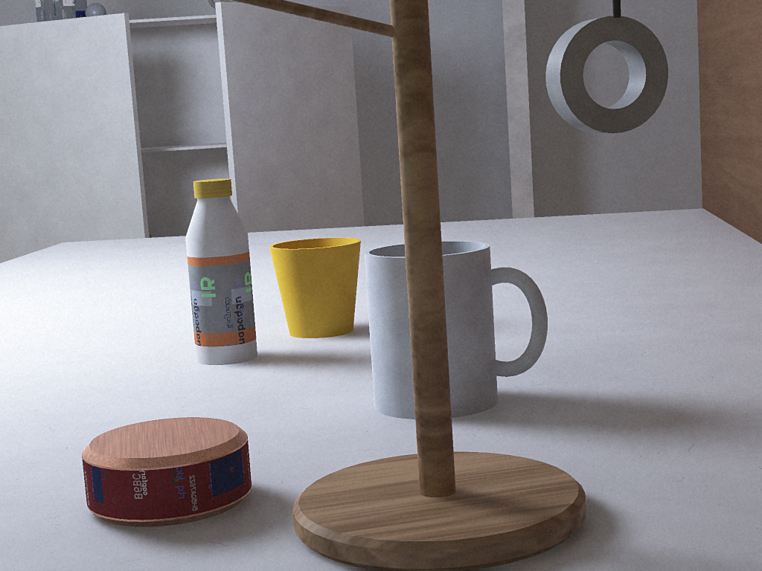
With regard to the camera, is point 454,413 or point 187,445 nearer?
point 187,445

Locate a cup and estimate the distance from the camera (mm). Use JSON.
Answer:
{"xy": [318, 285], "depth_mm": 1058}

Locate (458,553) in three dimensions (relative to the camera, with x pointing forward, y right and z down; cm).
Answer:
(52.1, 3.2, 11.3)

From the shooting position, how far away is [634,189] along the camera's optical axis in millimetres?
3465

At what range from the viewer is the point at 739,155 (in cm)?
161.3

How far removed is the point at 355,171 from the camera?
8.350 feet

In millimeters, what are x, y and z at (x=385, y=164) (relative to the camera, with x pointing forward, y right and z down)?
(3417, 11, -334)

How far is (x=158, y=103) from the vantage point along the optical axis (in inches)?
105.57

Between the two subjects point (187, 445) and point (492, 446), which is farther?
point (492, 446)

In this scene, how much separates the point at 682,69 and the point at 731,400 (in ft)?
9.184

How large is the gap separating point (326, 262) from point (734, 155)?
80.2cm

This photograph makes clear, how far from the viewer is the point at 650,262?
1.395 m

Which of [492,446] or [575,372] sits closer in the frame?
[492,446]

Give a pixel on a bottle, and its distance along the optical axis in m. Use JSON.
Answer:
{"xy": [219, 278], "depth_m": 0.975}

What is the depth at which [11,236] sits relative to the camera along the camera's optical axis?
2515 mm

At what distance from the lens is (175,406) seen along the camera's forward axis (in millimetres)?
856

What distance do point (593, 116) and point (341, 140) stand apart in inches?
76.47

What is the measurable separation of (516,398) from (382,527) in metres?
0.286

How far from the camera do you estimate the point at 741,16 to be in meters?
1.552
